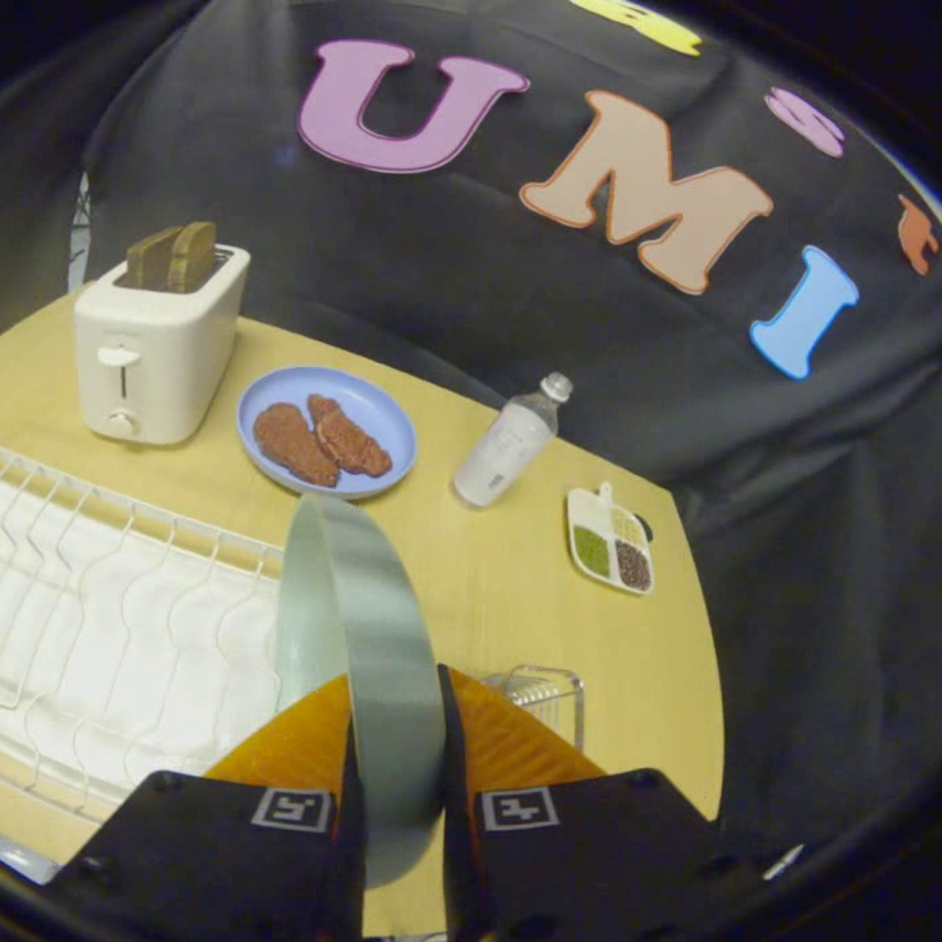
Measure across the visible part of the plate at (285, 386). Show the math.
Real size ≈ 19.9 cm
Opposite edges: (237, 418), (415, 445)
Size in pixels = √((415 - 237)² + (445 - 418)²) = 180 px
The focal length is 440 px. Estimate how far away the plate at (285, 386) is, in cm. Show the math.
Distance from the camera = focal length × real size / size in pixels = 440 × 19.9 / 180 = 48.6 cm
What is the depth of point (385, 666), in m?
0.107
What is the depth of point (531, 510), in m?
0.536
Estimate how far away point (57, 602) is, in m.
0.239
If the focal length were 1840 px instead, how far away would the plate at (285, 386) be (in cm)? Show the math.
Distance from the camera = focal length × real size / size in pixels = 1840 × 19.9 / 180 = 203.4 cm
